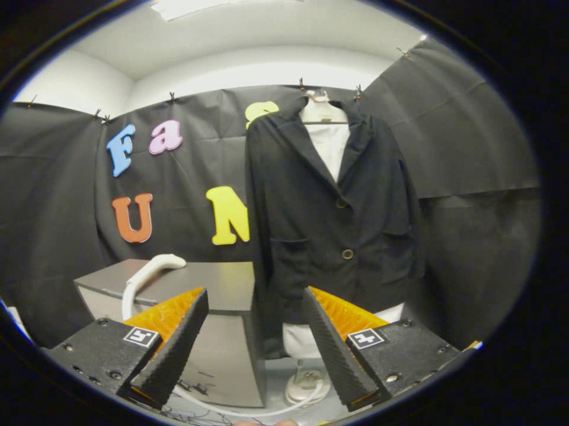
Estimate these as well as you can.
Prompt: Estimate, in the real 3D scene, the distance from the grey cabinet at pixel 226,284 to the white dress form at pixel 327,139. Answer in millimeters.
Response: I get 475mm.

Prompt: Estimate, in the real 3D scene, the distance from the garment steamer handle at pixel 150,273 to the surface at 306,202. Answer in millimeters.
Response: I get 455mm.

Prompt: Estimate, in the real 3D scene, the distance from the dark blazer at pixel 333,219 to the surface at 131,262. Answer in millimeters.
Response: I get 720mm.

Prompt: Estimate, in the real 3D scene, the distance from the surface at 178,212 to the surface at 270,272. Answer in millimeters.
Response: I get 626mm.

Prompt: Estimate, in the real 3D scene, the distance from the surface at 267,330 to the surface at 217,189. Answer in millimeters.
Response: I get 703mm.

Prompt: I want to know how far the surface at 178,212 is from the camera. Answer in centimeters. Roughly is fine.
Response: 81cm.

